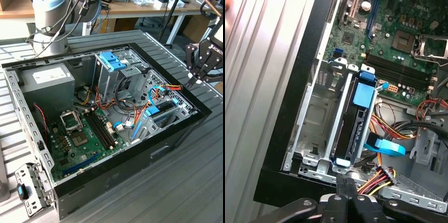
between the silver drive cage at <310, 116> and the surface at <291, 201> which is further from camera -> the silver drive cage at <310, 116>
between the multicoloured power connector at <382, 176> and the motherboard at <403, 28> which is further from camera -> the motherboard
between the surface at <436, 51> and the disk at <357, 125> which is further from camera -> the surface at <436, 51>
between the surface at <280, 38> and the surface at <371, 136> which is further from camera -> the surface at <280, 38>
